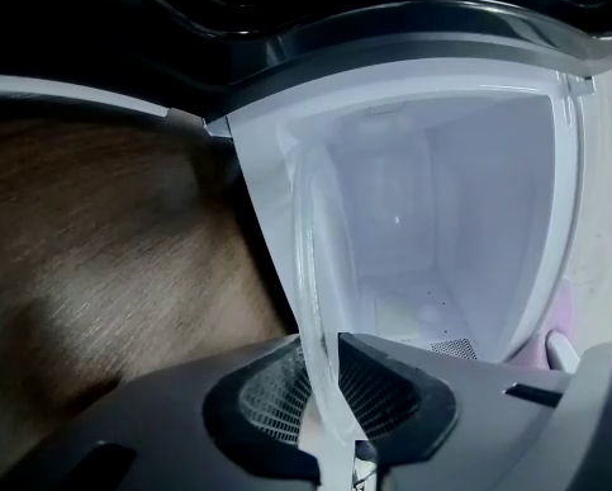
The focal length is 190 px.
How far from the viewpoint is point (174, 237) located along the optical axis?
0.290ft

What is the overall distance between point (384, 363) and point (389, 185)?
335 mm

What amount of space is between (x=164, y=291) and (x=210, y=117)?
0.294 feet

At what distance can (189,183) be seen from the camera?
9.9 centimetres

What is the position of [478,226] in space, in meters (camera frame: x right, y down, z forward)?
(0.236, -0.025, 0.204)

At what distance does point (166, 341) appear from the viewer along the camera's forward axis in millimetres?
74

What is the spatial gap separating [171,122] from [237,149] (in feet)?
0.14

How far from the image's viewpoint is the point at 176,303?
84mm

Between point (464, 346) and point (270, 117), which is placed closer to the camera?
point (270, 117)

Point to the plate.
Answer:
(314, 281)

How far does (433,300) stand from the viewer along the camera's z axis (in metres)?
0.28

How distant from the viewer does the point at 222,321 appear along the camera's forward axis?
111mm

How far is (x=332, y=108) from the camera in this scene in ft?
0.29

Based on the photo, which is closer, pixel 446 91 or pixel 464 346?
pixel 446 91

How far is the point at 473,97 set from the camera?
0.225 ft

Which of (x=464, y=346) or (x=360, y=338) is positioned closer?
(x=360, y=338)

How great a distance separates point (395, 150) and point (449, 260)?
228 mm

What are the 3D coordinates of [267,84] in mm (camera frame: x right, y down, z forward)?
(-18, -71, 70)
